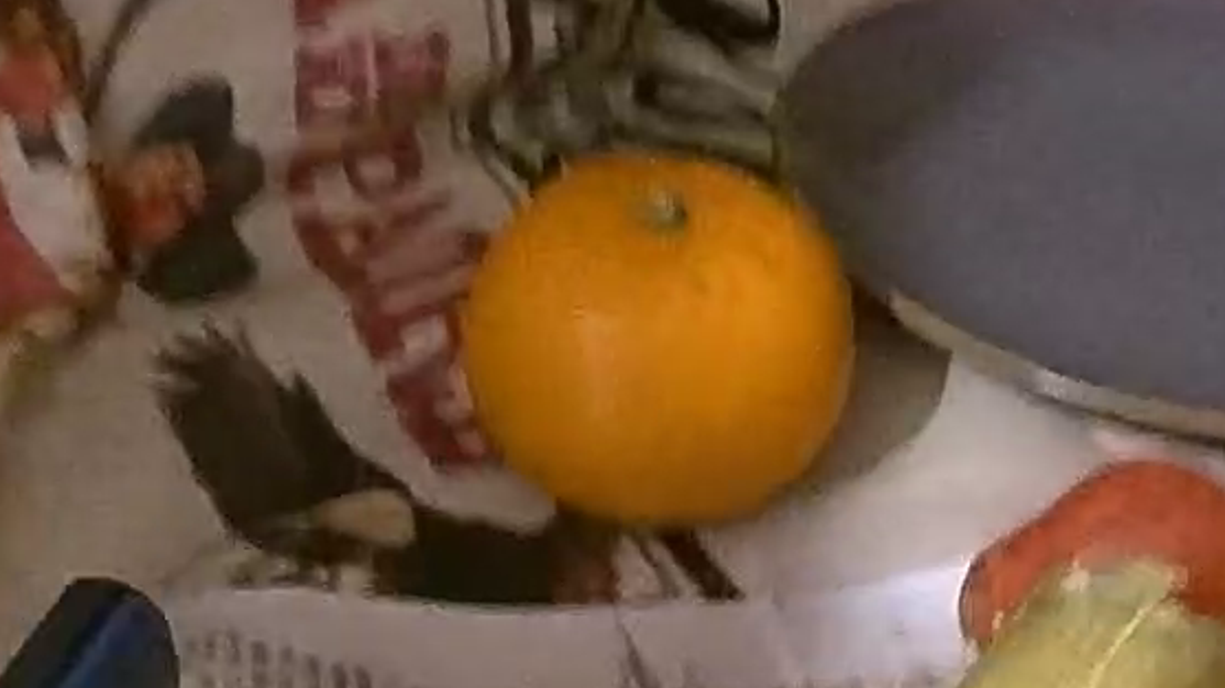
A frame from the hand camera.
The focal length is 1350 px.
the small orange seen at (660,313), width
Probably around 6.5 cm.
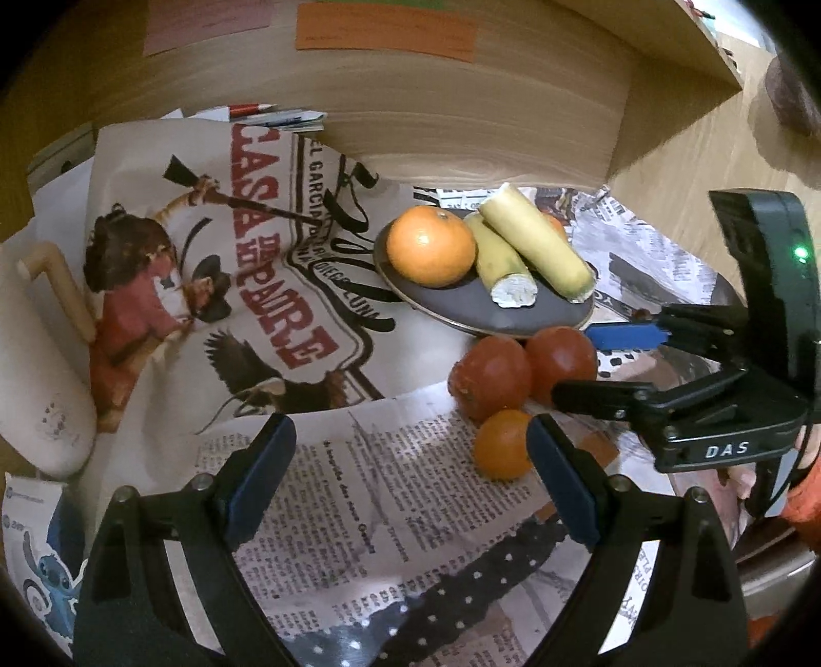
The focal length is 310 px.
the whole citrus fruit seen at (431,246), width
Probably around 6.5 cm.
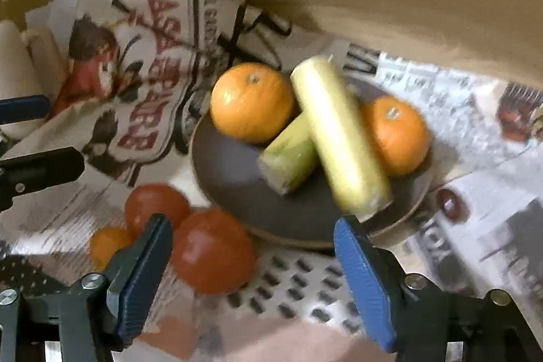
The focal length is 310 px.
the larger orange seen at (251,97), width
Probably around 6.5 cm.
